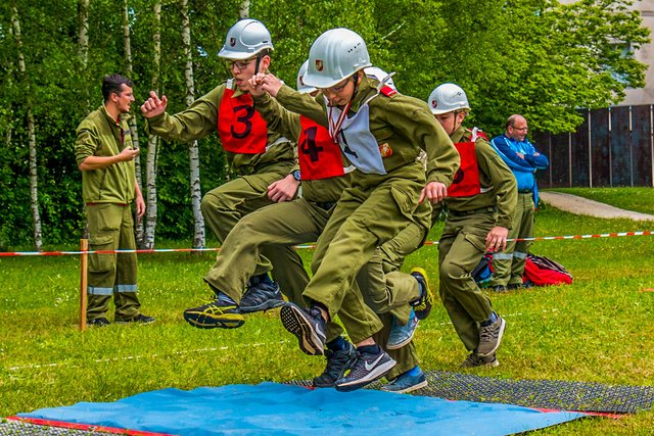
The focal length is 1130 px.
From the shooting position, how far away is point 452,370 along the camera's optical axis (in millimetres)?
9250

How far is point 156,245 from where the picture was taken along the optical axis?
27.2 m

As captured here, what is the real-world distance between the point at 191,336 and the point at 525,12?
27120 mm

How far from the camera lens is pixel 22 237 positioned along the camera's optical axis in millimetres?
25625

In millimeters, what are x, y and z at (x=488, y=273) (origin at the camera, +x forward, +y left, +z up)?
(16516, -2360, -804)

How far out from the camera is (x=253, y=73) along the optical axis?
8.67 m

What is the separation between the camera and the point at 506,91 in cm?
3544

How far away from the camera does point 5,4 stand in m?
21.5

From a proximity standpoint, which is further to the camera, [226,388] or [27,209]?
[27,209]

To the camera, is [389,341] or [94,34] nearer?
[389,341]

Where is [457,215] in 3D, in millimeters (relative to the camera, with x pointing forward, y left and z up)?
(9820, -1129, 18)

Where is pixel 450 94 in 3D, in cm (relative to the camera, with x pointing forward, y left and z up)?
(941, -102, 103)

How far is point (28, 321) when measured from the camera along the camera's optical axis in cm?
1309

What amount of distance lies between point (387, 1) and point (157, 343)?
20.4 m

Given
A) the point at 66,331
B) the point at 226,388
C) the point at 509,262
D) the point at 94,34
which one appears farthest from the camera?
the point at 94,34

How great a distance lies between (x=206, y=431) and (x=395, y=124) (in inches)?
90.5

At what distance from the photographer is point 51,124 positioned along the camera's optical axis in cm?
2541

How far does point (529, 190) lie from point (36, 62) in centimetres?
1088

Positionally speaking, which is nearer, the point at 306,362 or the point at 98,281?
the point at 306,362

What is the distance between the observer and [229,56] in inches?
335

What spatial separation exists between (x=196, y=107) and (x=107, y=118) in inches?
149

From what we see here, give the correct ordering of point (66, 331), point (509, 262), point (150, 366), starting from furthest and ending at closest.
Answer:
1. point (509, 262)
2. point (66, 331)
3. point (150, 366)

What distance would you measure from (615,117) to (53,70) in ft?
82.1
